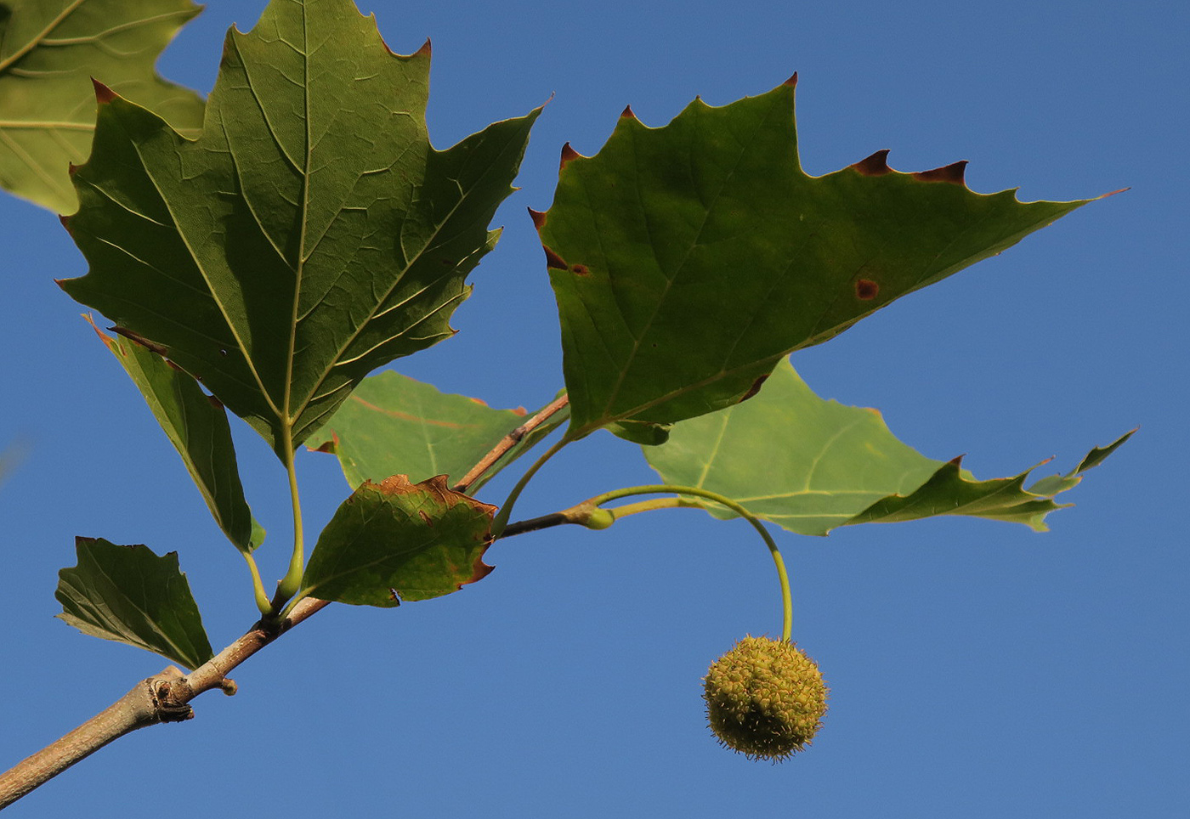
Question: How wide do my fingers need to spread to hold the spiky seed ball at (x=764, y=697) (centimeters)?
Answer: ~3.0 centimeters

Question: How wide do my fingers need to spread to hold the curved stem at (x=719, y=500) (centimeters)?
Answer: ~0.2 centimeters

Question: Roughly how far is the curved stem at (x=719, y=500) from the spiky seed ball at (x=764, y=697) in the actual scene (centimeters)?
Answer: ~5.2 centimeters

